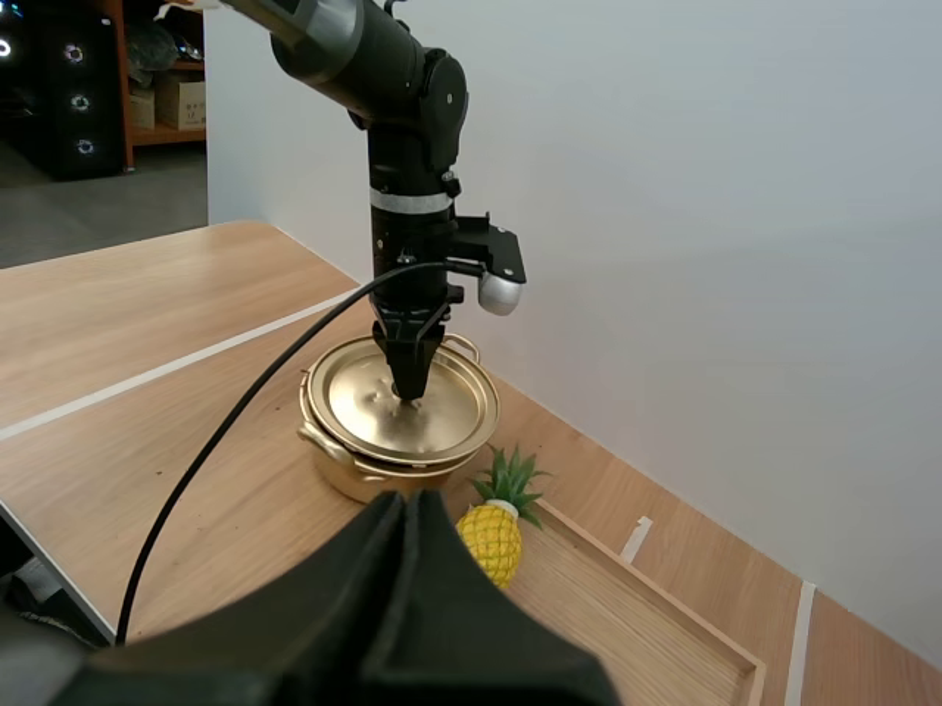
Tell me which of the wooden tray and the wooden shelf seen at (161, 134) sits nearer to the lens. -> wooden tray
